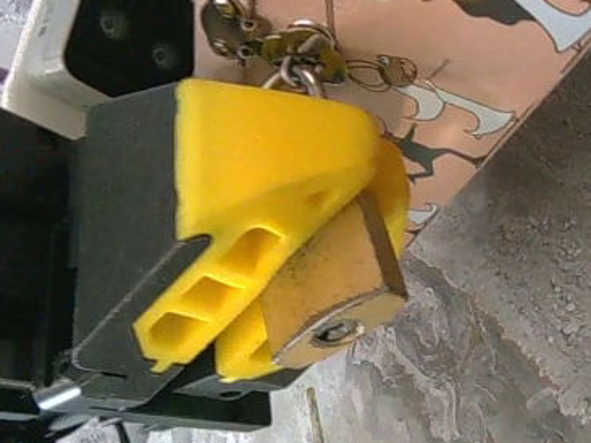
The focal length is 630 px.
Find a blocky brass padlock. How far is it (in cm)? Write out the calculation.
Location: (336, 283)
Opposite edges: (265, 322), (391, 247)
Span in pixels = √((391 - 265)² + (322 - 247)²) = 147 px
Actual span ≈ 3.0 cm
Distance = focal length × actual span / span in pixels = 630 × 3.0 / 147 = 12.9 cm
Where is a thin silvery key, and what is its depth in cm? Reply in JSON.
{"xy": [315, 422], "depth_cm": 34.4}
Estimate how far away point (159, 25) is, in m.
0.18
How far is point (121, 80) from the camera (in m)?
0.17
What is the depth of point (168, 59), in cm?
18.4
